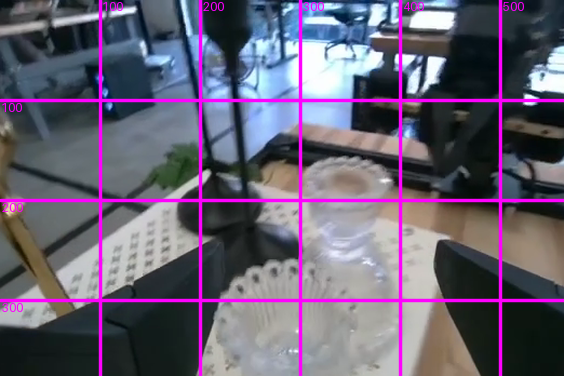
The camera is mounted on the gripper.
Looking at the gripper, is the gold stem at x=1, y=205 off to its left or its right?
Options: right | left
left

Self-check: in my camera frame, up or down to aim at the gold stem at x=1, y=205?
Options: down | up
up

